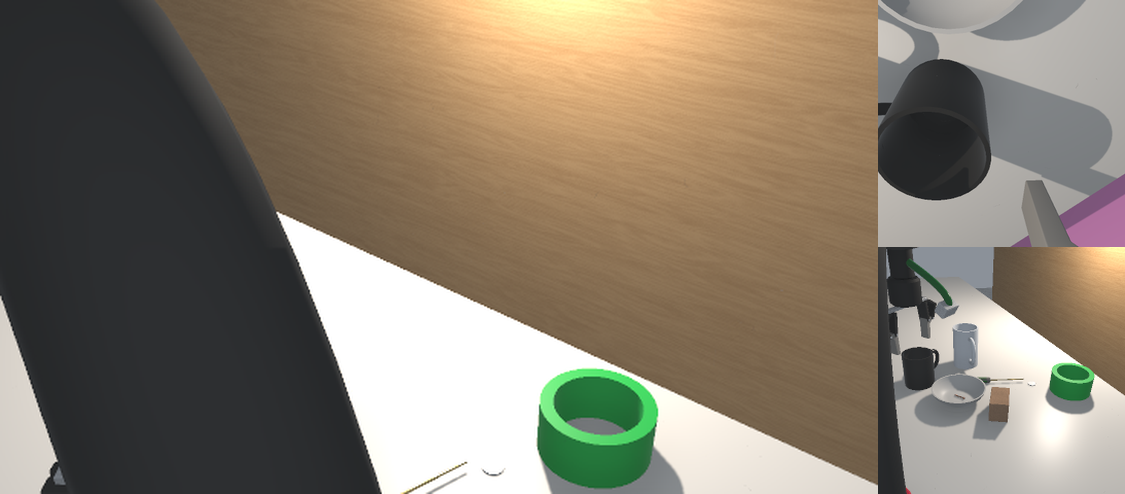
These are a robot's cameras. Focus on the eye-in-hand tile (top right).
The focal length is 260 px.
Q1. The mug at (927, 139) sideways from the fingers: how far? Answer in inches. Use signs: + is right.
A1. -0.7

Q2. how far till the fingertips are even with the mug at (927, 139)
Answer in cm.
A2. 8.4

